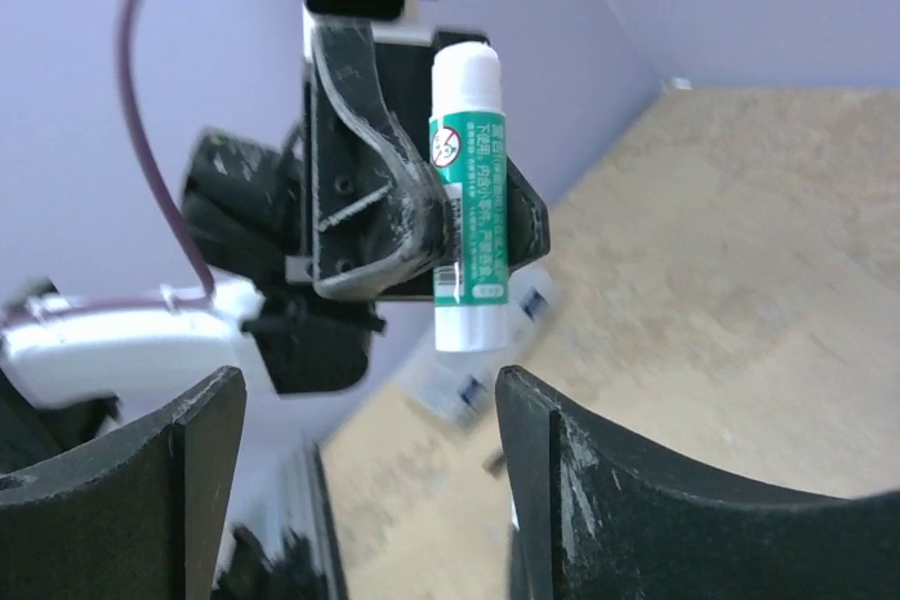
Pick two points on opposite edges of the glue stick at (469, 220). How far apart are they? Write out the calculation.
True size ≈ 7.6 cm
Edges: (467, 43), (472, 350)
Size in the image = √((472 - 467)² + (350 - 43)²) = 307 px
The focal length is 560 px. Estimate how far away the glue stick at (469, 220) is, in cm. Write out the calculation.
Depth = focal length · true size / size in the image = 560 · 7.6 / 307 = 13.9 cm
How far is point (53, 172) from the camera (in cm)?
67.6
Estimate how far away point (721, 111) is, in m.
0.632
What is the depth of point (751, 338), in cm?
43.9
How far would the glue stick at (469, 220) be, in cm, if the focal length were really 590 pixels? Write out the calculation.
Depth = focal length · true size / size in the image = 590 · 7.6 / 307 = 14.6 cm
